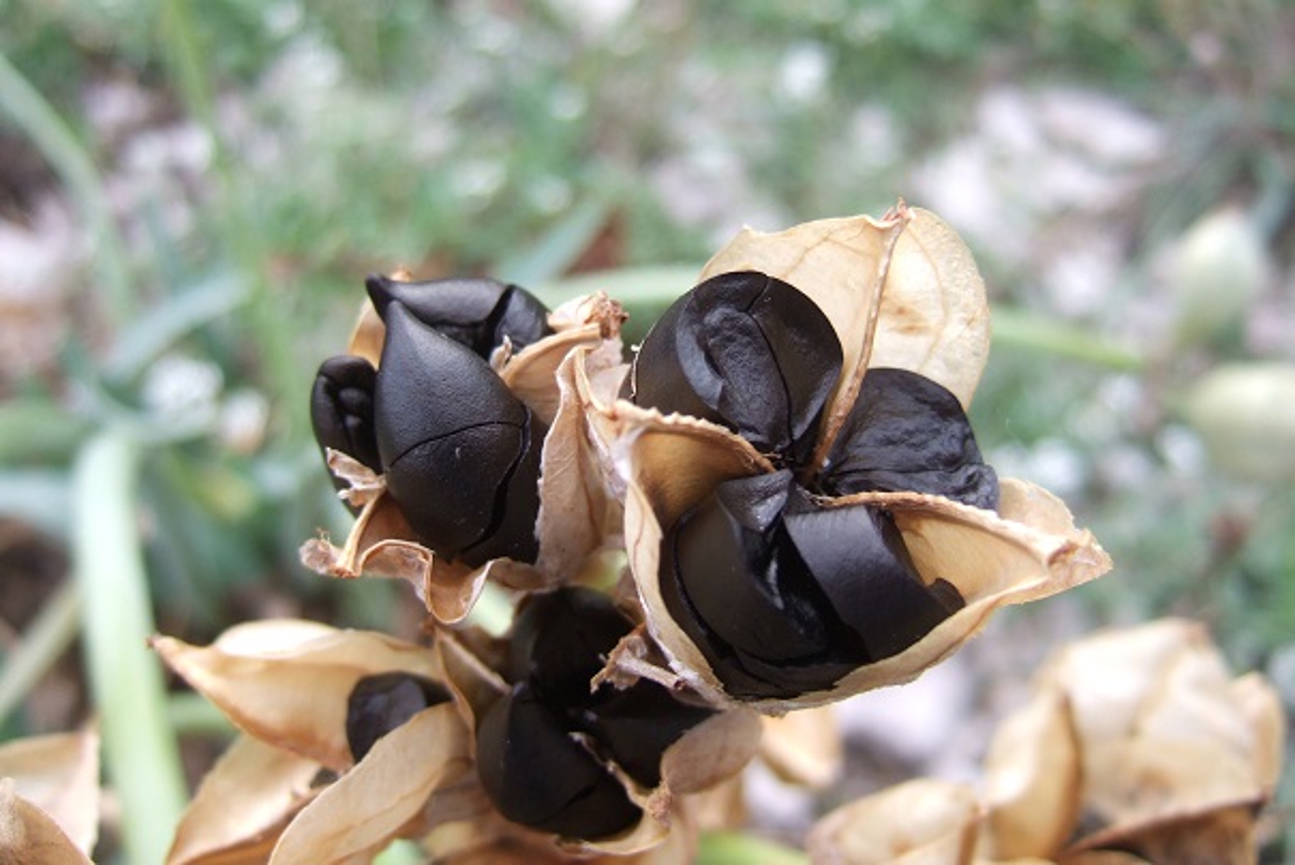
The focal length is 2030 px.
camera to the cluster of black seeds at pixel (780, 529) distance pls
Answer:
It's roughly 0.119 meters from the lens.
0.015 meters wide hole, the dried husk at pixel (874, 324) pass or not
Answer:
No.
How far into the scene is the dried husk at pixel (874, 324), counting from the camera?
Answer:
Close to 0.128 meters.
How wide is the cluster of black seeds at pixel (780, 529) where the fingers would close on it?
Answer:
About 0.025 meters.
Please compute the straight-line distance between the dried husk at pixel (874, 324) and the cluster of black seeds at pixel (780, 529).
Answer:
0.017 meters or so.
